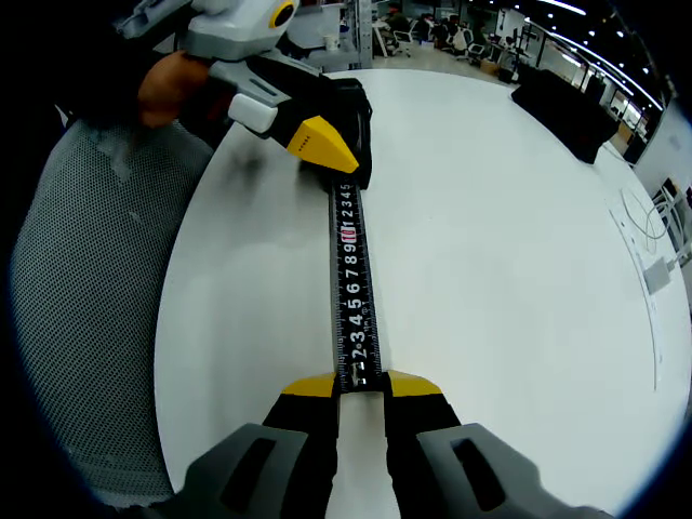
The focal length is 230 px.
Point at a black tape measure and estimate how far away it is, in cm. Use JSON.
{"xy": [359, 362], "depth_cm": 11.6}
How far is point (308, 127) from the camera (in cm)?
12.5
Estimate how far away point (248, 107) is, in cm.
11.1
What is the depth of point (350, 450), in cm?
10.3
